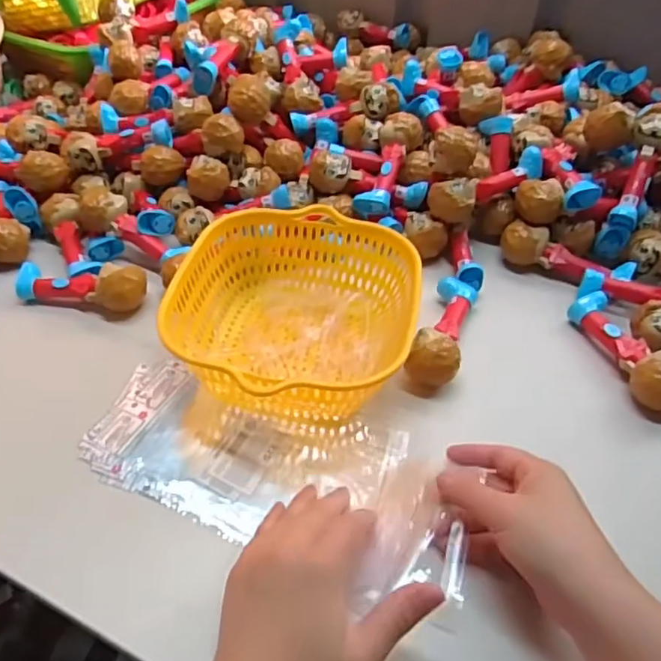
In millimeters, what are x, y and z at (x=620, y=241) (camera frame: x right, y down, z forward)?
(286, -89, 604)

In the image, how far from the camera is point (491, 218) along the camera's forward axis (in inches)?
25.30

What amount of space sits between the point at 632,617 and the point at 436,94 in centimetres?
55.9

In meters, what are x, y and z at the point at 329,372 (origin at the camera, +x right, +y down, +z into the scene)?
(-0.002, 0.036, 0.513)

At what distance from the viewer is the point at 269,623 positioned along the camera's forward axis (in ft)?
1.078

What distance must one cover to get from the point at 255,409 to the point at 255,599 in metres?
0.182

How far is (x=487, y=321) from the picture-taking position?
0.585 m

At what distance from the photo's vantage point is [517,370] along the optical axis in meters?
0.553

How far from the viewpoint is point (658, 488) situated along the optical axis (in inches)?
20.14

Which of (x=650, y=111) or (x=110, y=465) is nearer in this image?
(x=110, y=465)

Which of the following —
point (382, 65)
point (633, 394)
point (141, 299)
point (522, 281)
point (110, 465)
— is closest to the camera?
point (110, 465)

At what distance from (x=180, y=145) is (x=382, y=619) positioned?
1.734 ft

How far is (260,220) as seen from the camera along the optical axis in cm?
55.6

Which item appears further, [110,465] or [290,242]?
[290,242]

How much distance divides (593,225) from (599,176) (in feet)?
0.249

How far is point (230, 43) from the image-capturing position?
710 mm

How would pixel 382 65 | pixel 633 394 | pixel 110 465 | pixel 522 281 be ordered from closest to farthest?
pixel 110 465, pixel 633 394, pixel 522 281, pixel 382 65

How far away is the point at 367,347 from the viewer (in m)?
0.527

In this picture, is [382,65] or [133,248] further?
[382,65]

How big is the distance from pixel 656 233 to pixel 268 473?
0.448 meters

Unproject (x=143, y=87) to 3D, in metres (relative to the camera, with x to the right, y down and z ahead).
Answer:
(-0.229, -0.297, 0.704)

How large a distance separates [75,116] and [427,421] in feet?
1.973

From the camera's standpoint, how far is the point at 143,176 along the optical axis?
0.640 m
